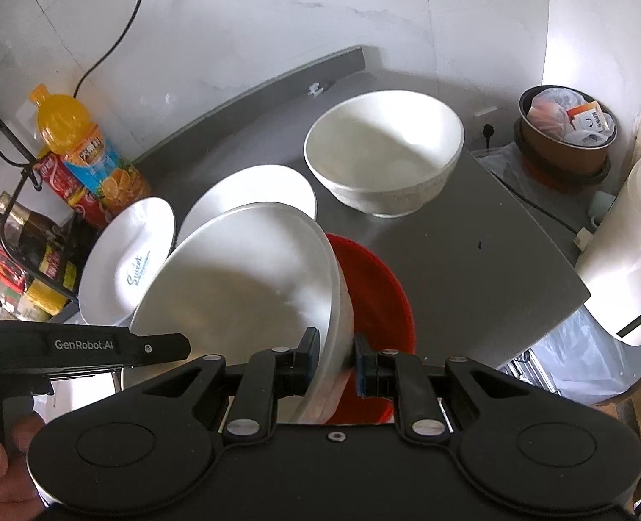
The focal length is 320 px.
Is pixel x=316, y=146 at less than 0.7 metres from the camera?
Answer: Yes
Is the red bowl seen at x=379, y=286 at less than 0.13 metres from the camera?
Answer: No
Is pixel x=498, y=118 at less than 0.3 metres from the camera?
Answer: No
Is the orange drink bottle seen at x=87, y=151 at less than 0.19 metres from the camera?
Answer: No
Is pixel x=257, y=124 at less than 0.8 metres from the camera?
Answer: Yes
